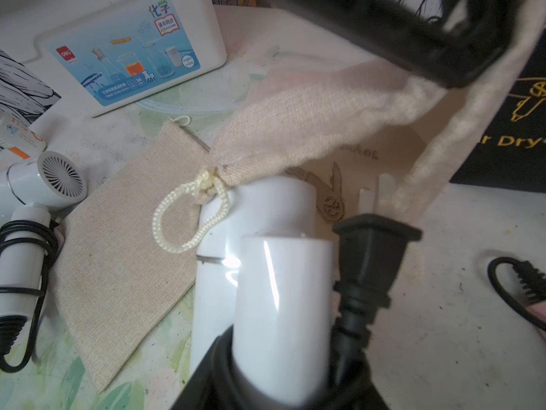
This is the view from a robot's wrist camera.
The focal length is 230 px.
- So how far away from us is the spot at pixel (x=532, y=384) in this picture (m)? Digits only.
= 0.153
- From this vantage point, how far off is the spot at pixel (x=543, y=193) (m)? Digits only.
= 0.205
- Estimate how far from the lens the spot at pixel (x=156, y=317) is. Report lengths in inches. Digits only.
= 8.9
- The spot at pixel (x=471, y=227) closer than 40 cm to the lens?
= Yes
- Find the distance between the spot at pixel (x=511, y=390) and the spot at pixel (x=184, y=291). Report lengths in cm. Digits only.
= 27.4
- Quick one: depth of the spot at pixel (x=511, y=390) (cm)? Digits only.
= 15.4
